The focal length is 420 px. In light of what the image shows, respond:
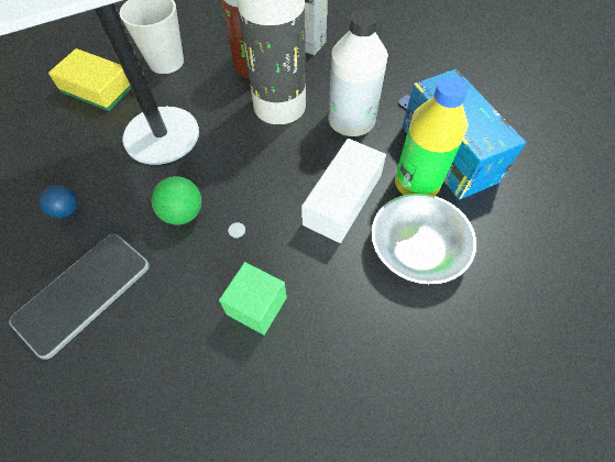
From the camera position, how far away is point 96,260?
1.566 ft

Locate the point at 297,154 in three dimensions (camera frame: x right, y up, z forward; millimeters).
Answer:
(-13, 103, 564)

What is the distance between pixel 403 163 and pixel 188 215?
258mm

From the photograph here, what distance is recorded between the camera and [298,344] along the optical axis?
435 millimetres

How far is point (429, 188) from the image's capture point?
19.87 inches

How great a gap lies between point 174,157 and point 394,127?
30.4 cm

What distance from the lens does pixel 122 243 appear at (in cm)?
48.8

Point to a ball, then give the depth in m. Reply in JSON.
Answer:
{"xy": [57, 201], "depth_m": 0.487}

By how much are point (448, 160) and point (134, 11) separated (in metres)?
0.491

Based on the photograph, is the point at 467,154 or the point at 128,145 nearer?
the point at 467,154

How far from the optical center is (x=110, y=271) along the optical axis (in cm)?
47.0

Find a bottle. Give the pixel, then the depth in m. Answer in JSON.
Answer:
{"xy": [434, 139], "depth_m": 0.434}

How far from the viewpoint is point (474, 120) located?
1.604ft

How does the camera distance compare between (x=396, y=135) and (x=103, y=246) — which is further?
(x=396, y=135)

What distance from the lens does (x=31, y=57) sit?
2.189 ft

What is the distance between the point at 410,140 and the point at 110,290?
0.370m

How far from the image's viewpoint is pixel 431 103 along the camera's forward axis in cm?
42.6

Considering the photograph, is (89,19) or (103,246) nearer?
(103,246)

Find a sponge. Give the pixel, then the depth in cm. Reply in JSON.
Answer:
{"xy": [90, 79], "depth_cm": 58.8}

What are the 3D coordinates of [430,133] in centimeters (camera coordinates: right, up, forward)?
(12.8, 10.0, 43.3)
